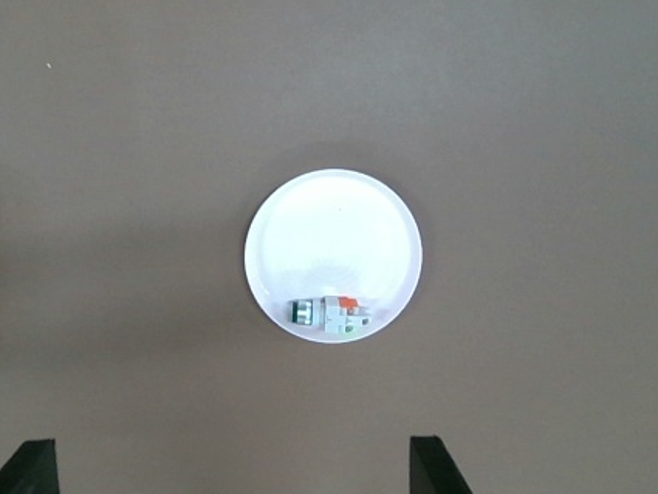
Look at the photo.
Give me the depth of the pink plate at <330, 247>. Measure in centimetres. Digits only.
64.4
how far is it the pink plate at <330, 247> to the spot at <514, 90>
Measure in centimetres. Digits only.
24.8
In three-dimensional space, how far apart are the spot at <89, 409> and the spot at <260, 373>? Measure in centimetres. Digits only.
20.0
What is the depth value of the spot at <514, 90>? Measure in centimetres. Digits only.
62.8
